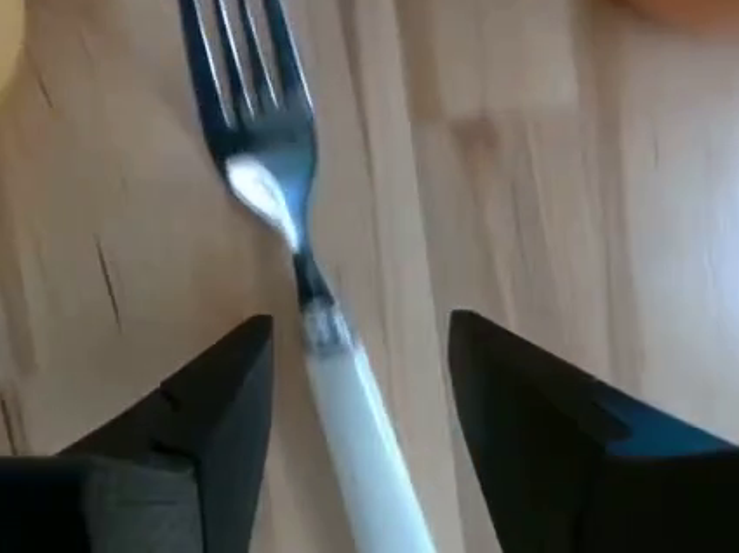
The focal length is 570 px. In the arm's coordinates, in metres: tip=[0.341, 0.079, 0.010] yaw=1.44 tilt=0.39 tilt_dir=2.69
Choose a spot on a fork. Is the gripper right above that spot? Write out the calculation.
Fork: pixel (258, 126)
Where the gripper would land: (345, 323)
Gap right in the picture: about -0.020 m
Gap up in the picture: about 0.044 m
Picture right, in the arm's axes = (cos(yaw), sin(yaw)) = (cos(1.44), sin(1.44)) = (0.130, 0.991)
Picture up, in the arm's axes = (-sin(yaw), cos(yaw)) = (-0.991, 0.130)
Move = gap right * picture right + gap up * picture up = -0.020 * (0.130, 0.991) + 0.044 * (-0.991, 0.130) = (-0.046, -0.014) m
New position = tip + move = (0.341, 0.079) + (-0.046, -0.014) = (0.295, 0.065) m
Distance to move = sqrt((-0.046)^2 + (-0.014)^2) = 0.048 m
Lined up (within 0.02 m)? 0.048 >= 0.02, so no
